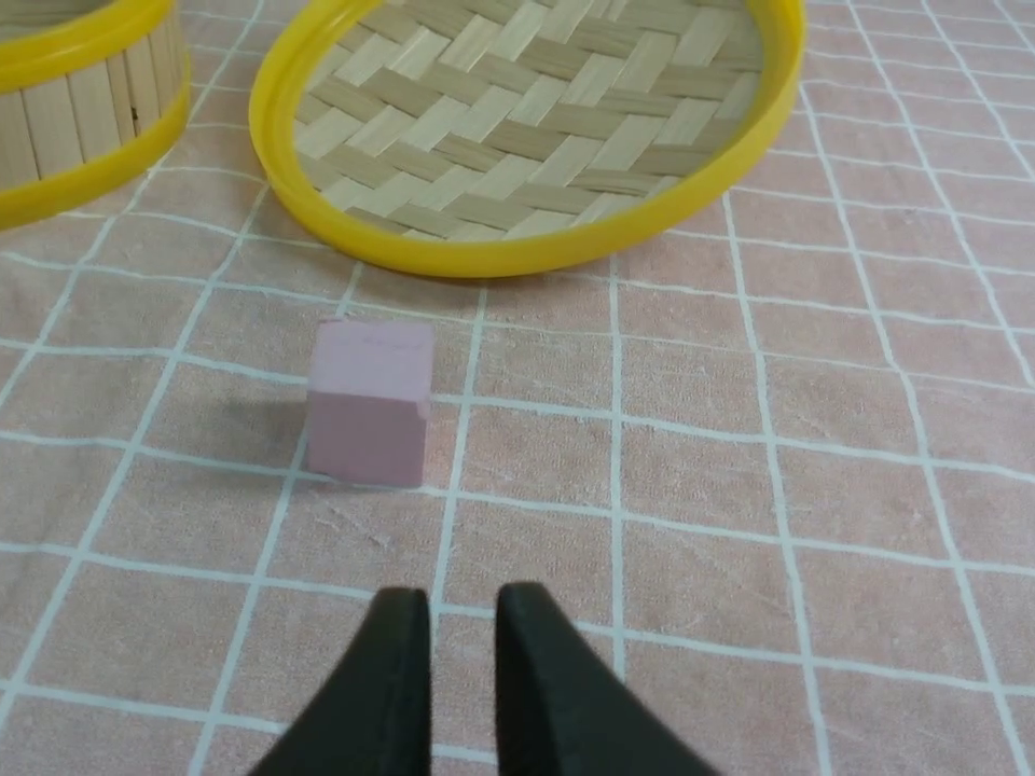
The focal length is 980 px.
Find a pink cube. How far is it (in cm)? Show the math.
Location: (373, 357)
Endpoints: (363, 483), (374, 322)
Size in the image = √((374 − 363)² + (483 − 322)²) = 161 px
Physical size ≈ 4.7 cm
Distance = focal length × physical size ÷ size in the image = 980 × 4.7 ÷ 161 = 28.6 cm
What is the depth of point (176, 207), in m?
0.387
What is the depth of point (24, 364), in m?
0.317
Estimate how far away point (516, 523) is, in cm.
27.7
